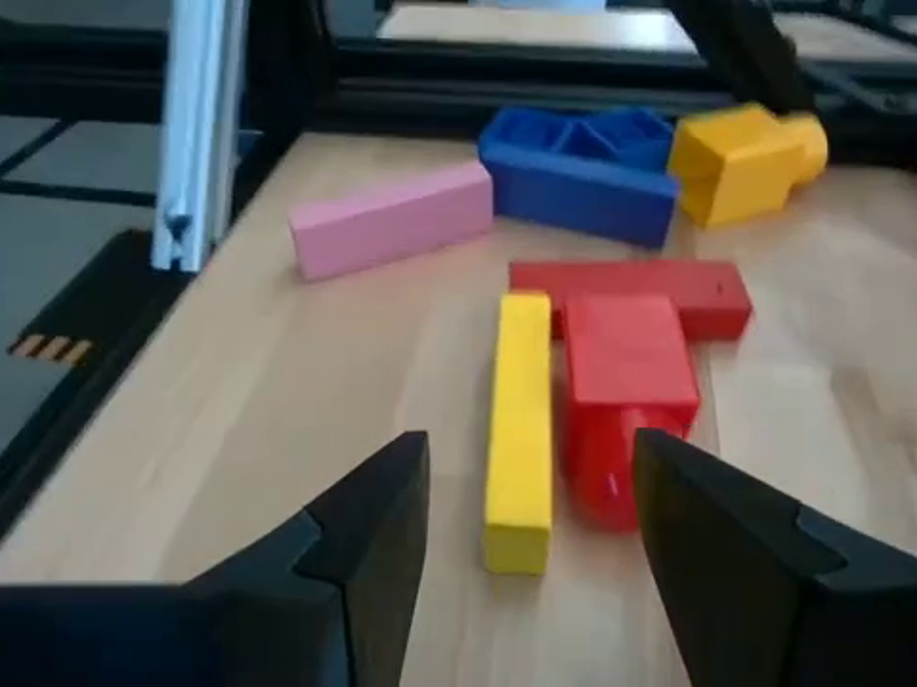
### From the camera's view, a person staring at the red T-shaped block at 631,363 hears 'look at the pink bar at 394,214'. Which way do they turn, right or left?
left

### If the gripper traveled in a straight line from the camera to each object, which trip would be longer, the yellow bar at 520,430 or the blue block at 593,153?
the blue block

### Counting sideways only, which of the pink bar at 394,214 or the blue block at 593,153 sits farther from the right side of the frame?
the pink bar

### If this photo were printed as a transparency, would the red T-shaped block at 631,363 appear on the left or right when viewed face-up?
right

### Moving straight at a fixed speed, which of the pink bar at 394,214 or the red T-shaped block at 631,363 would take the camera more seconds to touch?
the pink bar

